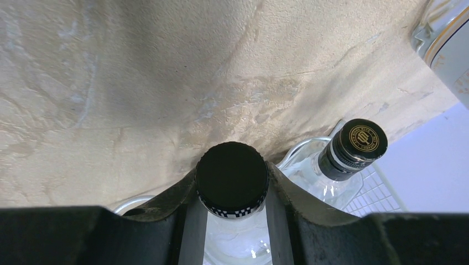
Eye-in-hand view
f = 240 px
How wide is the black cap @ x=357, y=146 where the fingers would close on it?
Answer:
2.8 cm
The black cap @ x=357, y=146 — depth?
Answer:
14.8 cm
